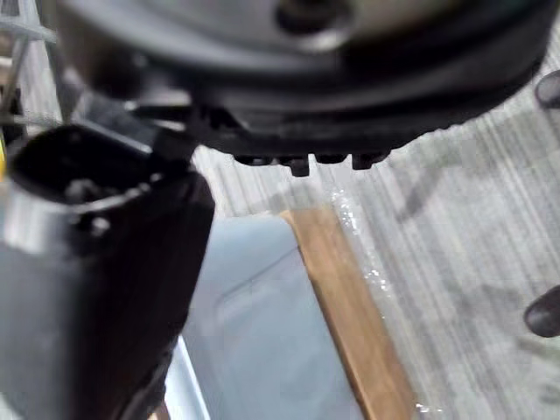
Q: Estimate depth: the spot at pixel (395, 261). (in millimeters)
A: That's 654 millimeters.
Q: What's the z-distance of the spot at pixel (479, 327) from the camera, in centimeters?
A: Its depth is about 58.2 centimeters.
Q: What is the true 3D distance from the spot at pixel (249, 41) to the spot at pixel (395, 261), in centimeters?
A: Just about 68.8 centimeters.
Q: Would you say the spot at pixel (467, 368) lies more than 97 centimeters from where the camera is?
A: No
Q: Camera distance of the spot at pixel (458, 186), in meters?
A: Somewhere near 0.555 meters.
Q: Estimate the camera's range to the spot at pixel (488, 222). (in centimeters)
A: Approximately 53.9 centimeters.
